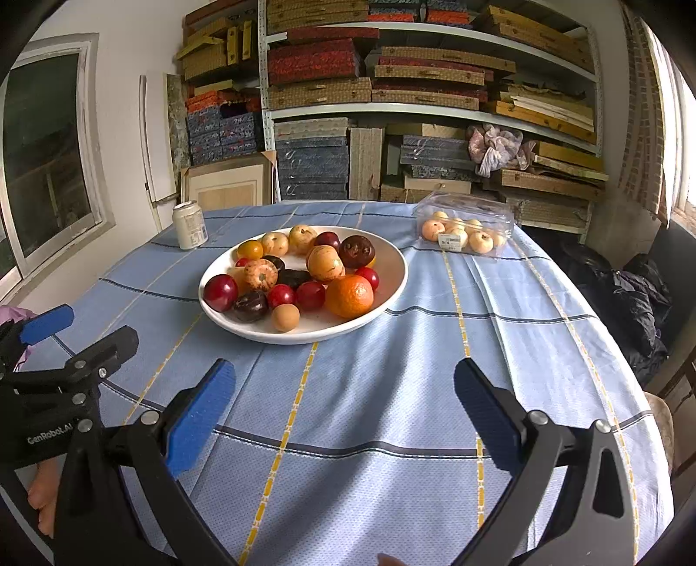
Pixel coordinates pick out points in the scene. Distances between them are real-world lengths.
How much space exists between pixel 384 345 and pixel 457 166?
123.2cm

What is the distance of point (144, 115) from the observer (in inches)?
37.39

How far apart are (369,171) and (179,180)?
3.845 feet

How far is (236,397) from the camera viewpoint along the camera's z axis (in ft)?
0.673

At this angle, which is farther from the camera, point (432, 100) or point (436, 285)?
point (432, 100)

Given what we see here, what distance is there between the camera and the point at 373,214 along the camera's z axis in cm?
56.5

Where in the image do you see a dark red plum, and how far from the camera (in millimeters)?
(221, 293), 264 millimeters

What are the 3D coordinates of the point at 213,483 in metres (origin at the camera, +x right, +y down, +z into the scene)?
(-0.094, 0.143, 0.137)

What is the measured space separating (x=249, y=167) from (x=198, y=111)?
0.628 meters

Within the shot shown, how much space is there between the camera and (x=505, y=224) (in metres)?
0.351

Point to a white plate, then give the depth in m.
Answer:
(392, 296), 0.259 m

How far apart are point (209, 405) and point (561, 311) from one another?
38.4cm

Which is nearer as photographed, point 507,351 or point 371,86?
point 507,351

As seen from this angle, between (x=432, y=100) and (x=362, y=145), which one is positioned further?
(x=362, y=145)

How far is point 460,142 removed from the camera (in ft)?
3.598

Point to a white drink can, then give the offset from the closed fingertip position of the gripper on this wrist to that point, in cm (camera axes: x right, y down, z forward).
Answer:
(189,225), offset (-30.0, -15.5, 31.8)

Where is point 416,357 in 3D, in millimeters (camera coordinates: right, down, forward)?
(67, 66, 236)

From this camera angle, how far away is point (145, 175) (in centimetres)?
111.2

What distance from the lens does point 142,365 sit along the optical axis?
8.96 inches

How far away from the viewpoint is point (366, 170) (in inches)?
50.99
